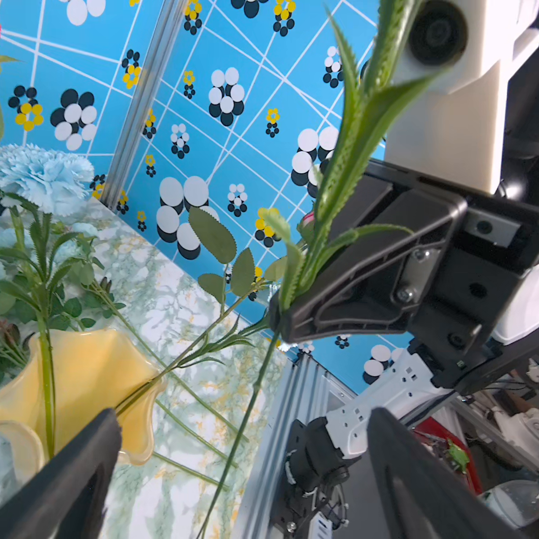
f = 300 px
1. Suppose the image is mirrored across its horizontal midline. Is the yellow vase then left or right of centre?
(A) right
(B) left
B
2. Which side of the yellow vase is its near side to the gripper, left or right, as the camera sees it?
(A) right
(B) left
A
